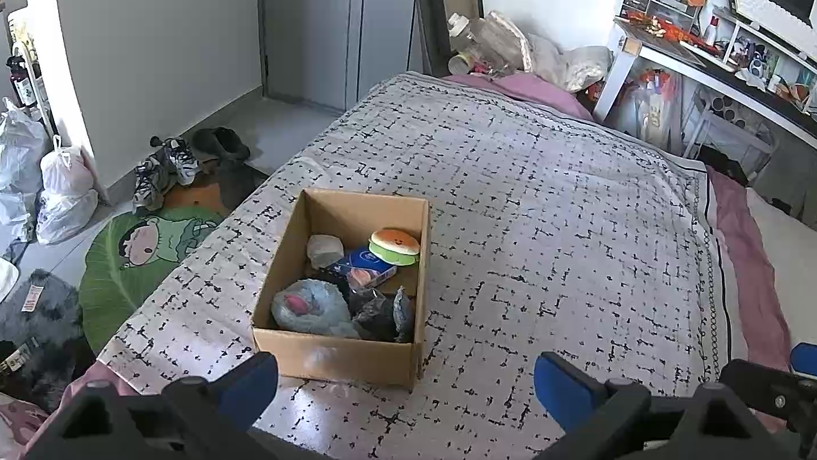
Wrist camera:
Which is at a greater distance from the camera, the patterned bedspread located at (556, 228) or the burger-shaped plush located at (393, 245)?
the patterned bedspread
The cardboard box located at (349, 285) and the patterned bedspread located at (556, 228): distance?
approx. 312 millimetres
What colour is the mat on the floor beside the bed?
The mat is mostly green.
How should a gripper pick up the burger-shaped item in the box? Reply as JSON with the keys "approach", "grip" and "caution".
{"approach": "from above, through the open top of the box", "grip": "close gently on opposite sides", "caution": "avoid hitting the box wall or catching the nearby items"}
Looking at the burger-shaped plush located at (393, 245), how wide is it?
approx. 40 millimetres
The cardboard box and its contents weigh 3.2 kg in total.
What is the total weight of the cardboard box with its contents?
The box and its contents weigh 3.2 kg in total.
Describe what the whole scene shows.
A bed with a light, dark-patterned cover fills most of the view, and an open cardboard box of assorted items sits on it. Shoes, a green mat and white bags are on the floor to the left, and a cluttered desk stands at the upper right. Dark gripper parts are visible along the bottom edge.
